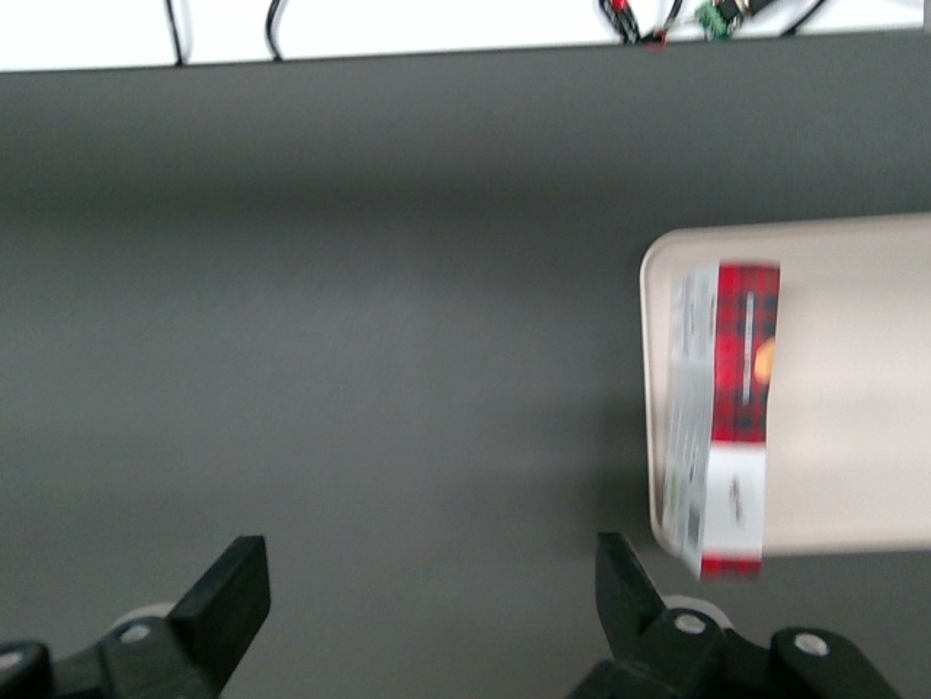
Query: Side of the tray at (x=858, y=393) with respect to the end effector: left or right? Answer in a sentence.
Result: Relative to the gripper, the tray at (x=858, y=393) is on the right.
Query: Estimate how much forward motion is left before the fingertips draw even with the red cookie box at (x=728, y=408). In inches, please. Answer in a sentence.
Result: Moving straight along its axis, the tool tip reaches the level of the red cookie box at (x=728, y=408) after 8.0 inches.
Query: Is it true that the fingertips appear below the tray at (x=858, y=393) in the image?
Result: Yes.
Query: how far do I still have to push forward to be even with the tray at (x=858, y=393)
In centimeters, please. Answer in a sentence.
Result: The along-axis distance from the fingertips to the tray at (x=858, y=393) works out to 29.3 centimeters.
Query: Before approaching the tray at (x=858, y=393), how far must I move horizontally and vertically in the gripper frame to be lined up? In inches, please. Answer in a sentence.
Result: To line the gripper up with the tray at (x=858, y=393) in its own frame, it should move 13.1 inches right and 1.1 inches down.
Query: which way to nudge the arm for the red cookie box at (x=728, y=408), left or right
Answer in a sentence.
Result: The red cookie box at (x=728, y=408) lies to the gripper's right.
